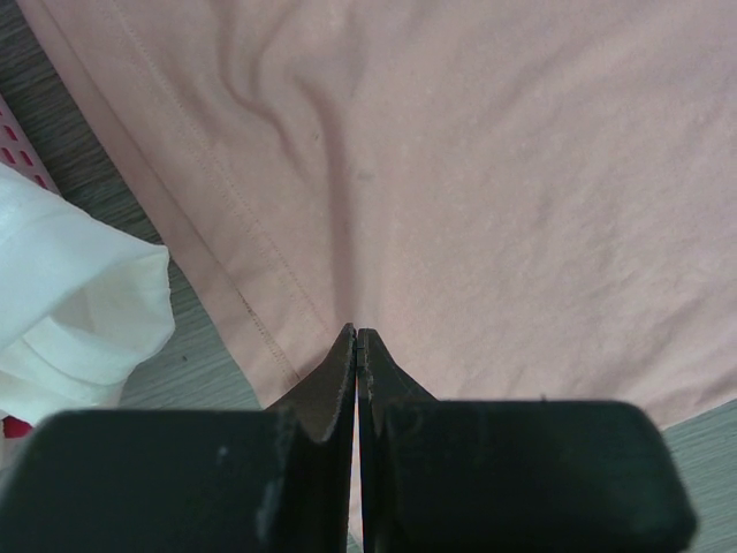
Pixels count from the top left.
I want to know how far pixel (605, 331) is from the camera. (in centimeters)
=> Close to 23.4 cm.
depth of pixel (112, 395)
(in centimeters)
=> Estimated at 11.2 cm.
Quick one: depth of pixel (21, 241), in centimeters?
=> It's roughly 9.3 cm from the lens.
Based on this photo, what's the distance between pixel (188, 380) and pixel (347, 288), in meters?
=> Estimated: 0.097 m.
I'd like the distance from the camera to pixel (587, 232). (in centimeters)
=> Approximately 22.0 cm.
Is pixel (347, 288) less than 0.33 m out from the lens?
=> Yes.
